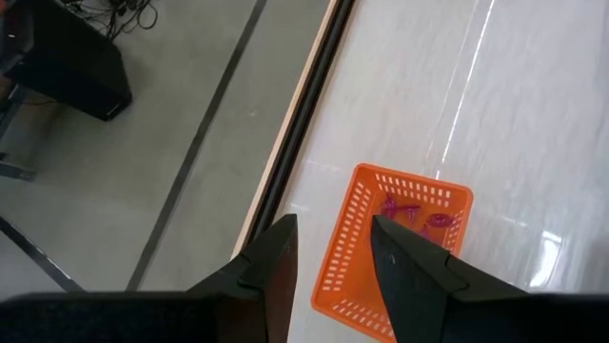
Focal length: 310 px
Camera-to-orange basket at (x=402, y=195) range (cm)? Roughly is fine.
It's 34 cm away.
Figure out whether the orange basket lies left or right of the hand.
That's right.
